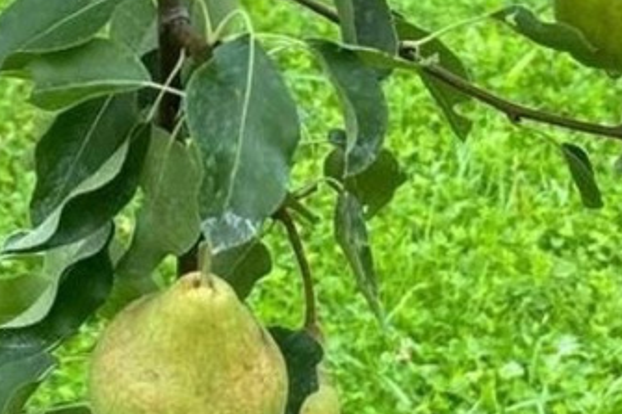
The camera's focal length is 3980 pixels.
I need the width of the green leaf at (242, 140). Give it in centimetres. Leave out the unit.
4
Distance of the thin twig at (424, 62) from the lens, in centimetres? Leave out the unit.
159
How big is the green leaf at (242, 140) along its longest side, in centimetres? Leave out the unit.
7
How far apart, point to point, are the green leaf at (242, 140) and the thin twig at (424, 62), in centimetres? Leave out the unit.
26
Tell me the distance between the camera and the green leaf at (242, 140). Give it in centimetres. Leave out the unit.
134
